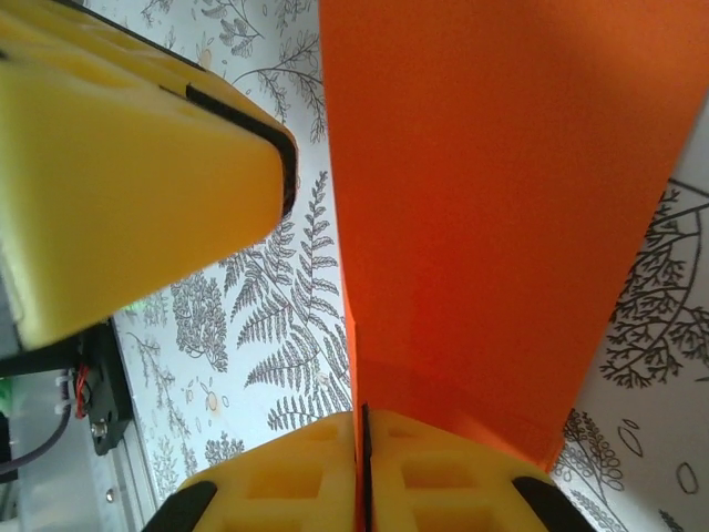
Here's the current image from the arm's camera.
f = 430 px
Query: gripper has to go left to reach the blurred yellow block at (x=122, y=188)?
(1) No (2) Yes
Result: (2) Yes
Query: Camera distance of the blurred yellow block at (x=122, y=188)?
(1) 25 millimetres (2) 54 millimetres
Result: (2) 54 millimetres
